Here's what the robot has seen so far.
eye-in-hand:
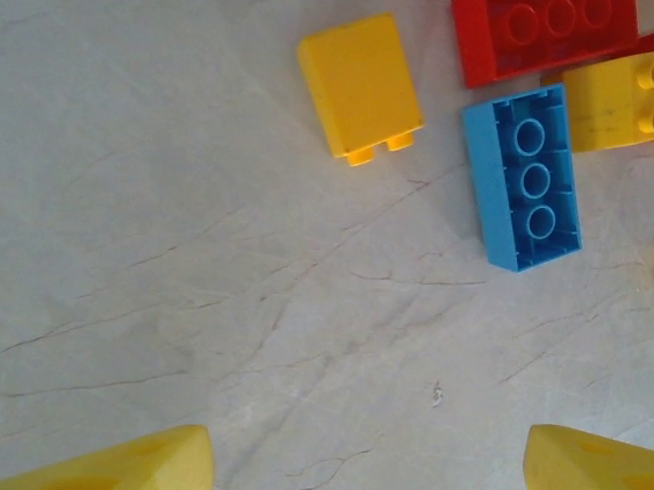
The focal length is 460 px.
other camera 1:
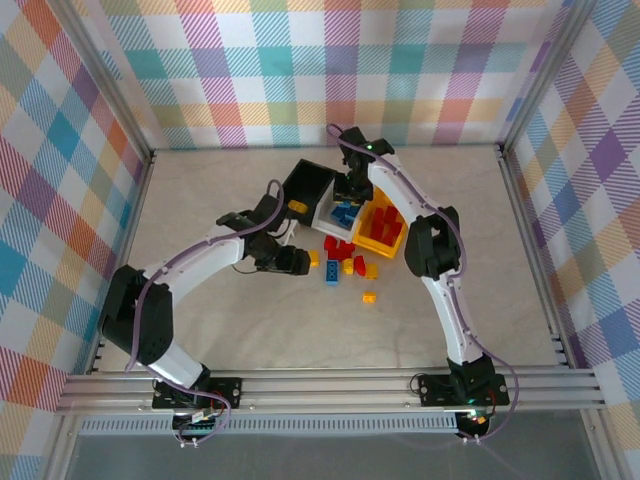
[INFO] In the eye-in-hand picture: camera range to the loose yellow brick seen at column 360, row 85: 148mm
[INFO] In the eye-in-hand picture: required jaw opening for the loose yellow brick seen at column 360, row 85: 34mm
